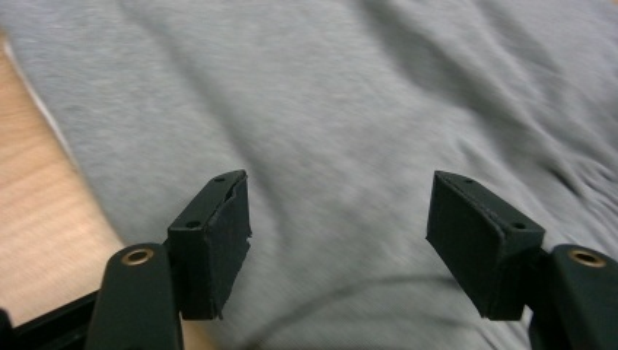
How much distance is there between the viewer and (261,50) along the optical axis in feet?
0.623

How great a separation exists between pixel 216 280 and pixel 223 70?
5.26 inches

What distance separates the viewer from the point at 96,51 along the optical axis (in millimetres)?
171

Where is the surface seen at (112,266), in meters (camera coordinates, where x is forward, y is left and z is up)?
(0.064, 0.040, -0.019)

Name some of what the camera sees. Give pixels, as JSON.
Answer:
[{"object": "thin dark cord", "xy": [341, 292]}]

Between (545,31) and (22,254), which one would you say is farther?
(545,31)

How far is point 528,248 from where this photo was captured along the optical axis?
7.0 centimetres

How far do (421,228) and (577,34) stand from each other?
22.7 centimetres

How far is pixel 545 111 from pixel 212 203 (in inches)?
8.82

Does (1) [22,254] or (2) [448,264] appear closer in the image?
(2) [448,264]

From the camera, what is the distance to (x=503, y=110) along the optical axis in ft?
0.642

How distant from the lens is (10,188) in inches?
5.33

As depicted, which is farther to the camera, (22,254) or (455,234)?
(22,254)

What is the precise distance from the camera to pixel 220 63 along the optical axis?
0.178m

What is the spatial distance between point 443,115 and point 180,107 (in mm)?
153

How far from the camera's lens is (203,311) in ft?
0.243

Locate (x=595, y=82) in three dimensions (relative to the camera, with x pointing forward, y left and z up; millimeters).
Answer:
(226, -206, 67)

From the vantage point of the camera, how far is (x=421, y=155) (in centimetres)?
17.9
